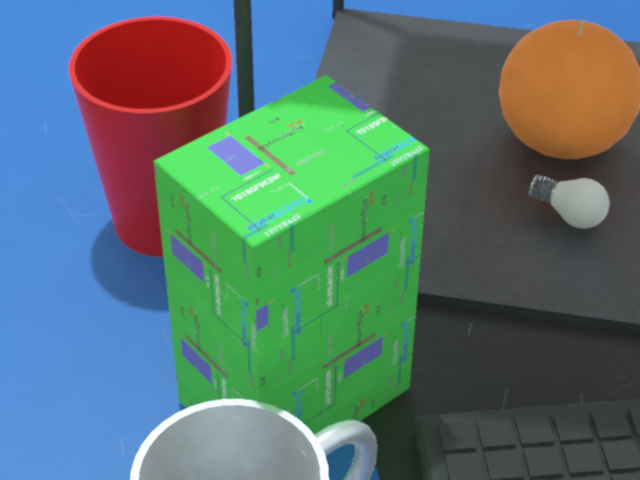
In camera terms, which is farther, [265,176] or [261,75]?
[261,75]

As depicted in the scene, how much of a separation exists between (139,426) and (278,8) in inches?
14.86

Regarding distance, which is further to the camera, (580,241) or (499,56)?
(499,56)

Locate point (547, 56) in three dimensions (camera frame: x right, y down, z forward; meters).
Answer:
(0.130, -0.105, 0.756)

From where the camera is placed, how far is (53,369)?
2.257 ft

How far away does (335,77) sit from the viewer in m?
0.86

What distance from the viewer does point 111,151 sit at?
691 mm

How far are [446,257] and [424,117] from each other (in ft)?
0.41

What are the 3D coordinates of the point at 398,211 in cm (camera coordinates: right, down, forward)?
(3.4, -1.3, 57.9)

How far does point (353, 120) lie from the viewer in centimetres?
58.1

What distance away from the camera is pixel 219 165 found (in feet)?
1.83

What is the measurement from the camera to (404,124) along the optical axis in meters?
0.82

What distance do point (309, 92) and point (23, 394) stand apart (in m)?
0.22

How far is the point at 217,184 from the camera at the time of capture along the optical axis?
0.55 m

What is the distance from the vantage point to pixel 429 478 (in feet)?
2.04

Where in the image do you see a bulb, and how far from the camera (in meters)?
(573,199), 0.740 meters

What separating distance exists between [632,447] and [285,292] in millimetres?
196

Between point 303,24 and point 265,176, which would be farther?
point 303,24

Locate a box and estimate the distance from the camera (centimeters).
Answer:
(295,257), 54.6 centimeters
